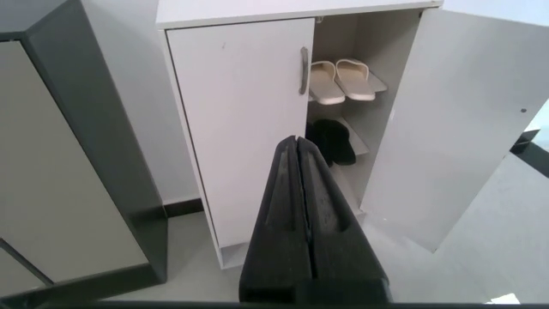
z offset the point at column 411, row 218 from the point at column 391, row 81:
0.129 m.
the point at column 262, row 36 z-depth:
0.530 m.
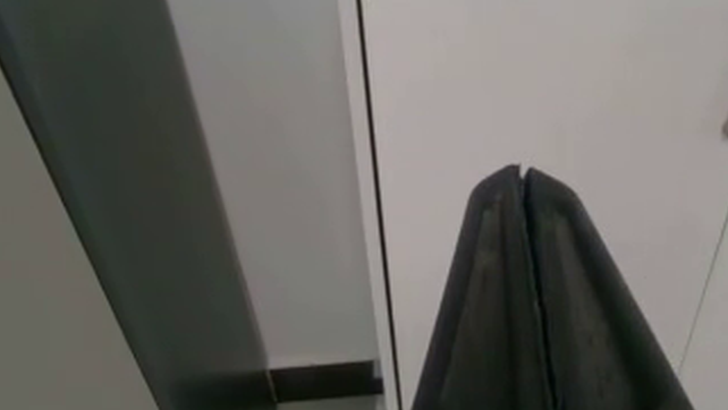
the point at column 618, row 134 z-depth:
0.509 m.
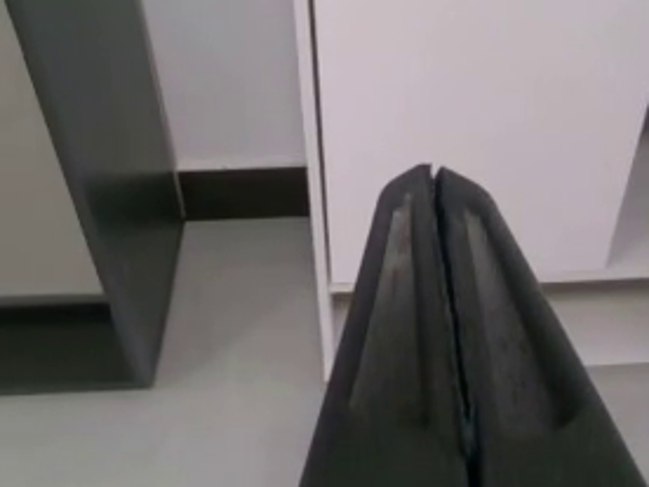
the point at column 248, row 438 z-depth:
0.794 m.
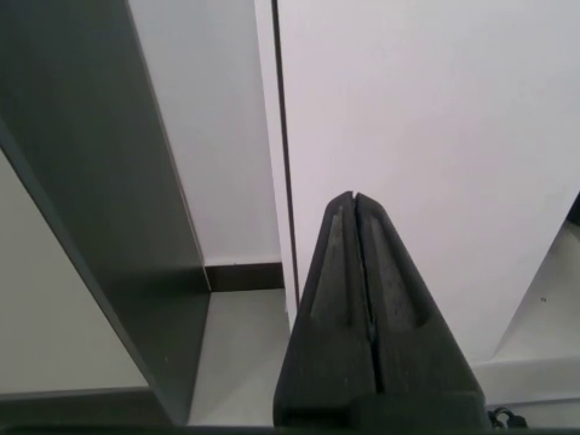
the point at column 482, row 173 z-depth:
0.344 m.
